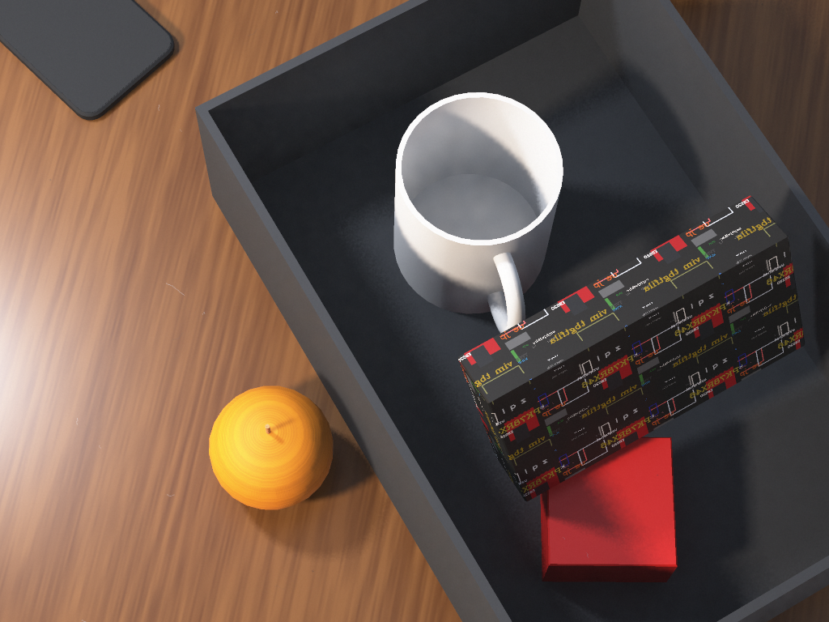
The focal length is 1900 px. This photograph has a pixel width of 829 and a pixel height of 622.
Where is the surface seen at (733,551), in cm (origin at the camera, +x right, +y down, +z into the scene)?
(18.0, 13.5, 107.1)

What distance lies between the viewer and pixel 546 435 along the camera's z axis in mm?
992

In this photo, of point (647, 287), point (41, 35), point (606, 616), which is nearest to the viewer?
point (647, 287)

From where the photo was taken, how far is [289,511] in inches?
42.38

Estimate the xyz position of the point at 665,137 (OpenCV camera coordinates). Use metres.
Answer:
(0.152, -0.105, 1.150)

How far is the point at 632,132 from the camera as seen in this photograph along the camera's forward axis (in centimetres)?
115.8

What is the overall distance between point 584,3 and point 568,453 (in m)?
0.307

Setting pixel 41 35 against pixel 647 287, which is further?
pixel 41 35

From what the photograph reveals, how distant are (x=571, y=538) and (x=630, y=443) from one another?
0.198ft

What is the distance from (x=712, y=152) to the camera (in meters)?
1.095

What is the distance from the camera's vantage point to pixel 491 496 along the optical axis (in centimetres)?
107.9

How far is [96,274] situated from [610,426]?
12.71 inches

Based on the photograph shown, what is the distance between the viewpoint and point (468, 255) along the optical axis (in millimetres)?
1030

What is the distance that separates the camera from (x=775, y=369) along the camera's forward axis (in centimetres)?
110.8

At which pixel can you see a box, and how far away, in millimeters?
(637, 347), 978 millimeters

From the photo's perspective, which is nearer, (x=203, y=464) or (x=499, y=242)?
(x=499, y=242)

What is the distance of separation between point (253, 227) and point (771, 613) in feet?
1.150

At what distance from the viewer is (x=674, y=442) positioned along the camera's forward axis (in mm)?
1092
